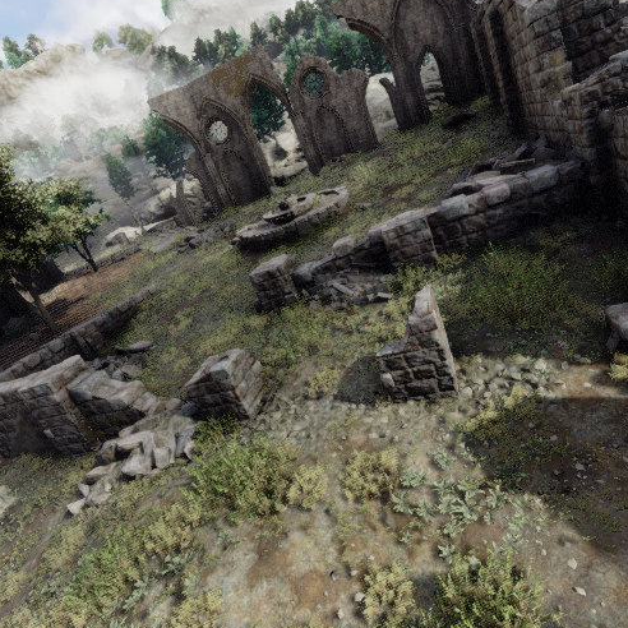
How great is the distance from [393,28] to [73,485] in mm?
31206

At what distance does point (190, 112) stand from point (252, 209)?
963 cm

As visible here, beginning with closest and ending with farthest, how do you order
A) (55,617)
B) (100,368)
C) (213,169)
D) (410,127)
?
1. (55,617)
2. (100,368)
3. (410,127)
4. (213,169)

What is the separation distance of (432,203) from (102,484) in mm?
14341

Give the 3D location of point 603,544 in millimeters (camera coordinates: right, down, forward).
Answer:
(3596, 2868, 5229)

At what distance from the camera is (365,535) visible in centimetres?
618

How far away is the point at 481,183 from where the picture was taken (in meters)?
12.8

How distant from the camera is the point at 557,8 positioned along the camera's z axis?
12.4 metres

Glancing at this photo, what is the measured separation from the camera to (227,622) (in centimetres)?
559

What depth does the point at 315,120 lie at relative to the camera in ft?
98.9

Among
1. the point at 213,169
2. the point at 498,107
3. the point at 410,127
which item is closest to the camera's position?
the point at 498,107

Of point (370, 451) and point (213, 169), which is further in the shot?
point (213, 169)

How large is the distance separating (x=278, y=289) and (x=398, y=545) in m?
8.96

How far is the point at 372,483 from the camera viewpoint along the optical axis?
276 inches

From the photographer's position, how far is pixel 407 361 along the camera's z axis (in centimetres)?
793

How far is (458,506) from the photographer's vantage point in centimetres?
628

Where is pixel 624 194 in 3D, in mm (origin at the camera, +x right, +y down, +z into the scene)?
(7118, -2748, 9531)

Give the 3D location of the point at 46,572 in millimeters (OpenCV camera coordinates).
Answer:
(-5215, 5025, 7881)

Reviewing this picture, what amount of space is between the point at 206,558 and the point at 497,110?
965 inches

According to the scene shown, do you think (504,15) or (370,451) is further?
(504,15)

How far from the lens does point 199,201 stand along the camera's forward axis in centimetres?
4909

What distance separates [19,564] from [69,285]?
89.1 ft

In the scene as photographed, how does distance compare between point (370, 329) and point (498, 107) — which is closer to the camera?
point (370, 329)
